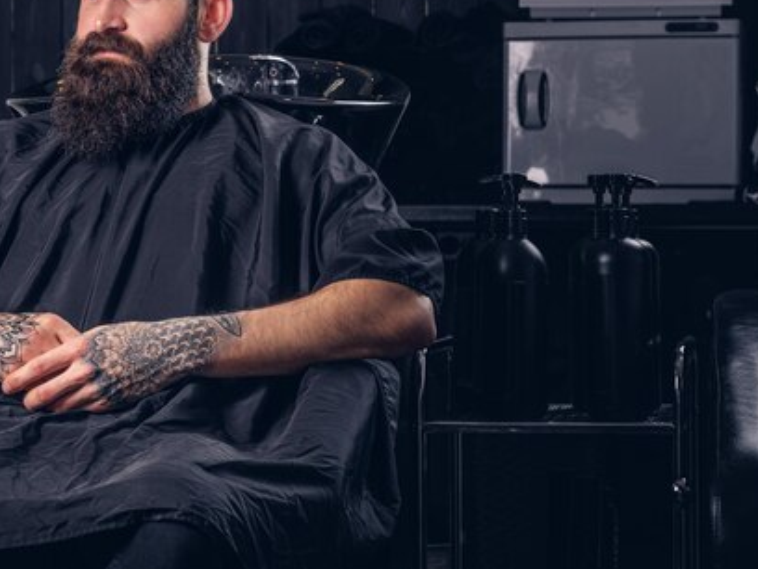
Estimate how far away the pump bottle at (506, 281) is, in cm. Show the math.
Opposite edges: (510, 174), (510, 419)
Physical span ≈ 35.2 cm
Span in pixels = 419 − 174 = 245 px
Focal length ≈ 1590 px
Depth = focal length × physical span / span in pixels = 1590 × 35.2 / 245 = 228.4 cm
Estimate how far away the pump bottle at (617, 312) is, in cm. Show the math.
Opposite edges: (615, 174), (618, 419)
Physical span ≈ 34.8 cm
Span in pixels = √((618 − 615)² + (419 − 174)²) = 245 px
Depth = focal length × physical span / span in pixels = 1590 × 34.8 / 245 = 225.8 cm
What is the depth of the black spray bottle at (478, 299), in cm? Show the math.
Opposite edges: (479, 208), (465, 416)
Physical span ≈ 30.7 cm
Span in pixels = √((479 − 465)² + (416 − 208)²) = 208 px
Depth = focal length × physical span / span in pixels = 1590 × 30.7 / 208 = 234.7 cm
